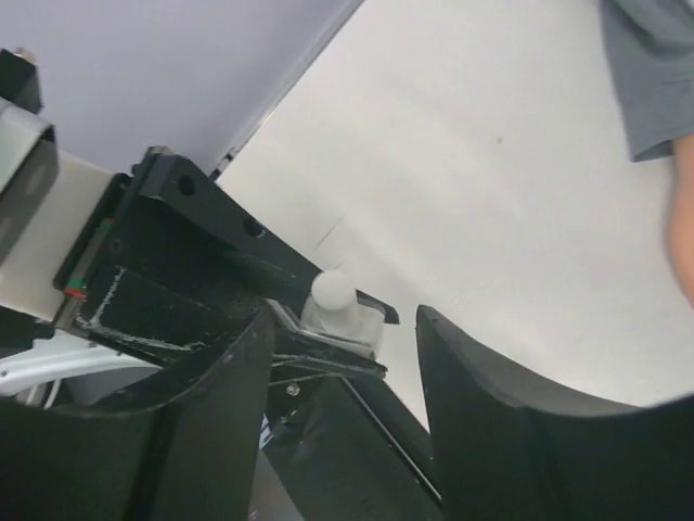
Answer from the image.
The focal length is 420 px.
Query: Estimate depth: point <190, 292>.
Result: 17 centimeters
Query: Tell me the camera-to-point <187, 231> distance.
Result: 17 centimeters
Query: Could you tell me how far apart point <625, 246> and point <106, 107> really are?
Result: 61 centimeters
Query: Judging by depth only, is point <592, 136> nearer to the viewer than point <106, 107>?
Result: yes
